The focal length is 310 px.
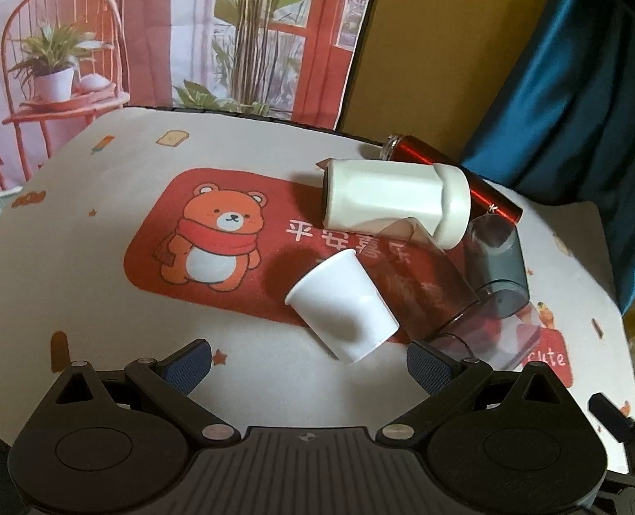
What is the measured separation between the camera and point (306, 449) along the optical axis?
53 mm

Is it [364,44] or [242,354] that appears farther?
[364,44]

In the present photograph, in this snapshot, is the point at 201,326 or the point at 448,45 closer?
the point at 201,326

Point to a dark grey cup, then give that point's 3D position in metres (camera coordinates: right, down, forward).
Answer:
(498,260), at (0.172, 0.001, 0.253)

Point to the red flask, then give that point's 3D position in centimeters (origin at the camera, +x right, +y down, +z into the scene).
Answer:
[491,194], at (20.9, -7.8, 32.0)

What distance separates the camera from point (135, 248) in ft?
0.808

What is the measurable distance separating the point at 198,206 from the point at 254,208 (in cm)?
6.0

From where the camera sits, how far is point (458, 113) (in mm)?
449

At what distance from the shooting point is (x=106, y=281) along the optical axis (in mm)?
219

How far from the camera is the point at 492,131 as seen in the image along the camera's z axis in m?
0.403

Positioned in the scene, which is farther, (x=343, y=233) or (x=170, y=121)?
(x=170, y=121)

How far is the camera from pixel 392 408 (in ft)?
0.672

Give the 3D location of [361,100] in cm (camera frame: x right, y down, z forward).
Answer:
(9.4, -33.3, 58.0)

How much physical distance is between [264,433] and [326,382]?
162 mm

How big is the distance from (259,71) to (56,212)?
1.561ft

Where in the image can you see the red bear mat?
[216,235]

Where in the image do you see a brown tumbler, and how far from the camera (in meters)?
(421, 281), 0.220 meters

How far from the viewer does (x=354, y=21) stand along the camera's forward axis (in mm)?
464

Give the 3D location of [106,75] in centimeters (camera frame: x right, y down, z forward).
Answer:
(-46.3, -41.4, 46.7)

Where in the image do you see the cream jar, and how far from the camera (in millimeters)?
[397, 199], 258 millimeters

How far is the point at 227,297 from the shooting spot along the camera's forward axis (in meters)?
0.237

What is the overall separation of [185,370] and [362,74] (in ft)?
2.045
